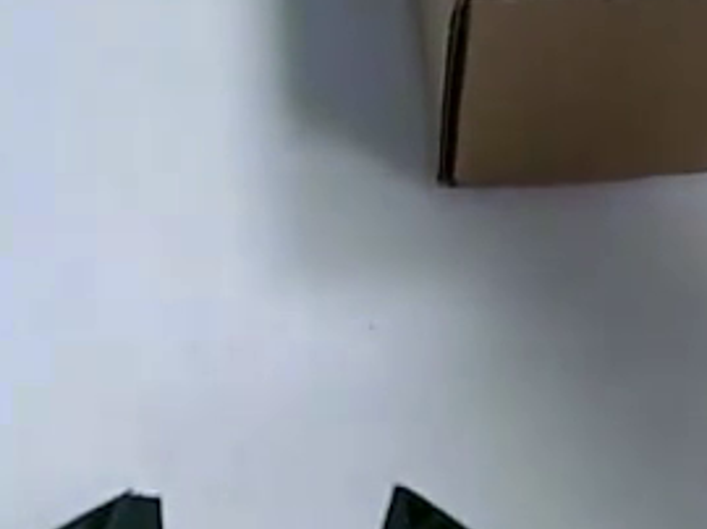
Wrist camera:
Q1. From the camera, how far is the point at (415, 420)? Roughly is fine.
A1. Maybe 21 centimeters.

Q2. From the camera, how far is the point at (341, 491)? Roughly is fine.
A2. Maybe 20 centimeters.

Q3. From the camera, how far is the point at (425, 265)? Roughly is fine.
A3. Maybe 23 centimeters.

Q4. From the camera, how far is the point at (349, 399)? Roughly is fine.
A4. Maybe 21 centimeters.

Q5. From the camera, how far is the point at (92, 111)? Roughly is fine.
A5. Maybe 25 centimeters.

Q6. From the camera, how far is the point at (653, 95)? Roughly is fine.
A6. Maybe 22 centimeters.

